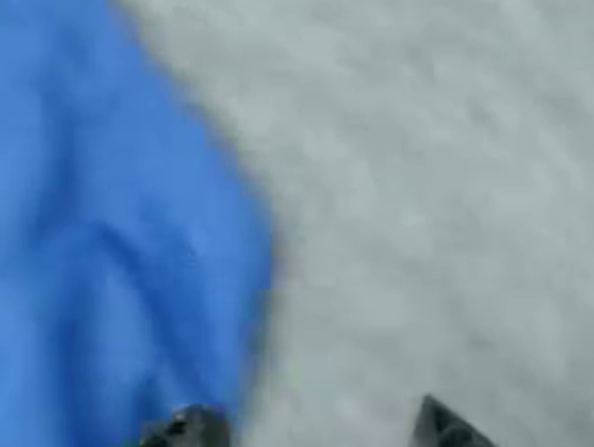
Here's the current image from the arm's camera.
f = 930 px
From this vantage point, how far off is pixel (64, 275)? Approximately 19.8 cm.
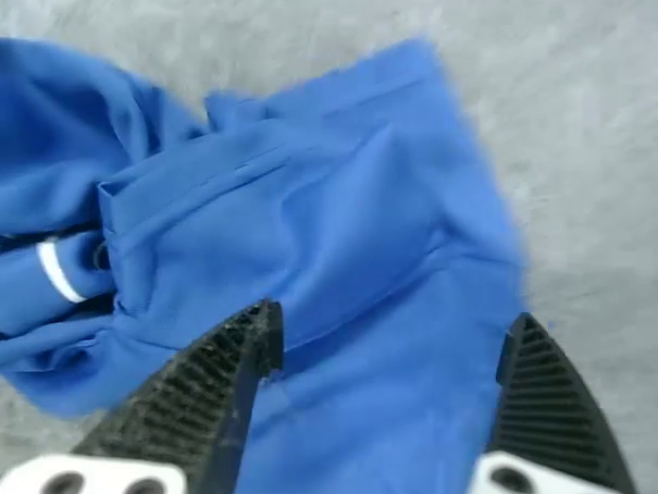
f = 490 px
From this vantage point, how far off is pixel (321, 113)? Approximately 18.8 cm.
